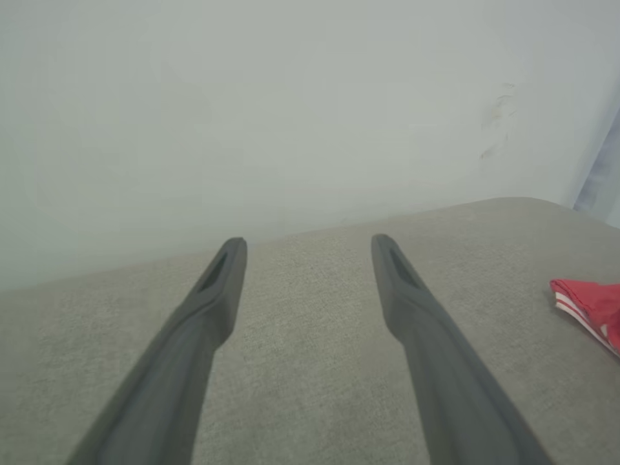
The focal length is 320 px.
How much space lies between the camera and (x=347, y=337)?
234 millimetres

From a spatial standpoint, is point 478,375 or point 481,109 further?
point 481,109

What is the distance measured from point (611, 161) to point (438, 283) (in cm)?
89.7

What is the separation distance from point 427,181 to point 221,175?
41.4cm

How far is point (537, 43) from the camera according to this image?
59.9 cm

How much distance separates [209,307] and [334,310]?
0.191 m

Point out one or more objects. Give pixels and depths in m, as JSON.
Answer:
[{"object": "padded worktop", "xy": [300, 361], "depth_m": 0.216}]

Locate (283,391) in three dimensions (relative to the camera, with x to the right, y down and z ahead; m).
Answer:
(-0.016, 0.097, 0.196)

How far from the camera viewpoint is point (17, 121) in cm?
35.7

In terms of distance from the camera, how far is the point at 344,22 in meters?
0.445

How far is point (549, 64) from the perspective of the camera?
0.637m

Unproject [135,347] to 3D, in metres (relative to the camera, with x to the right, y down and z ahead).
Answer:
(-0.120, 0.080, 0.224)

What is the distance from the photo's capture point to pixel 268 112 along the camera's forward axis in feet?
1.510

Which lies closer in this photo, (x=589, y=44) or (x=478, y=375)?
(x=478, y=375)

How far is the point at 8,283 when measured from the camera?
1.404 feet

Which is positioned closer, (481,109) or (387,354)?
(387,354)

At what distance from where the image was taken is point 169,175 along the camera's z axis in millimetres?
446

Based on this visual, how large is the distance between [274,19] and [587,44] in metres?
0.733
